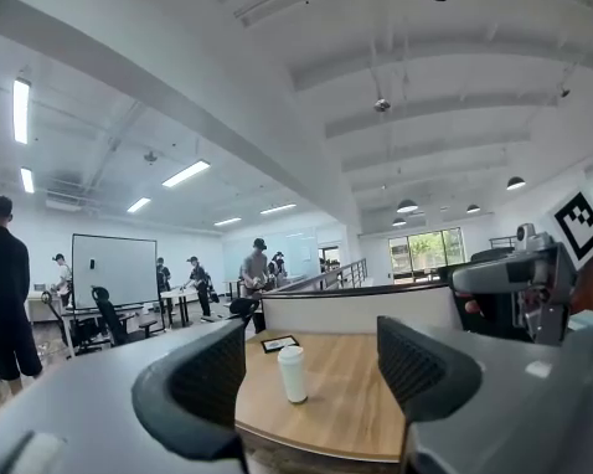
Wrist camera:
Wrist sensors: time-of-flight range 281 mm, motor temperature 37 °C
### Which of the spot at [293, 374] and pixel [243, 312] is the camera farther from? Tell me briefly.
My answer is pixel [243, 312].

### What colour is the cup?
White

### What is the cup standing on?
The cup is standing on a wooden tabletop.

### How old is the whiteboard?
I can't tell the whiteboard's age from the photo.

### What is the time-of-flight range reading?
The time-of-flight range reading is 281 mm.

